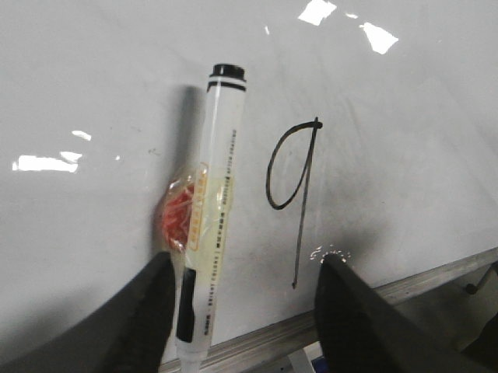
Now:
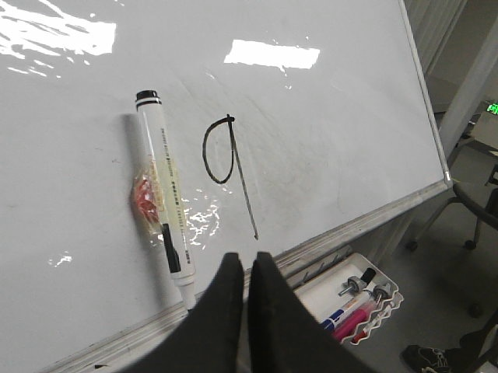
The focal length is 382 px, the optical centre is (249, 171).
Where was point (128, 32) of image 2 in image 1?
out of view
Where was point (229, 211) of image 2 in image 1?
[274, 248]
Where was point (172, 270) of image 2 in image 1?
[180, 336]
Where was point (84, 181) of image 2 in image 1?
[98, 173]
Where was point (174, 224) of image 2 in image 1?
[204, 275]
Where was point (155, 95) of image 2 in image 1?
[241, 77]
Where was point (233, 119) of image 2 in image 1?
[320, 125]
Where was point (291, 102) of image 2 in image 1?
[393, 119]
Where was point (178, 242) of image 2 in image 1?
[201, 301]
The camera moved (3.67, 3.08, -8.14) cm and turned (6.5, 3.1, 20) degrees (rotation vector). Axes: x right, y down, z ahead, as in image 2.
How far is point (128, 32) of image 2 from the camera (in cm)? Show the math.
Match in image 1: out of view, so can't triangulate
Depth ≈ 25.7 cm
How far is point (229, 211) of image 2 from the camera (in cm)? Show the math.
Match in image 1: (274, 248)
Lens distortion: small
With the camera's turn undone = (274, 248) rotated by (-6.5, -3.1, -20) degrees = (287, 283)
Parallax in y = 283 - 211 = 72 px
Pixels from centre = 283 - 171 = 112 px
Depth = (focal length × move down - pixels from centre × move ahead) / parallax = (382 × 3.08 - 112 × (-8.14)) / 72 = (1176.56 - (-911.68)) / 72 = 2088.24 / 72 = 29.0 cm
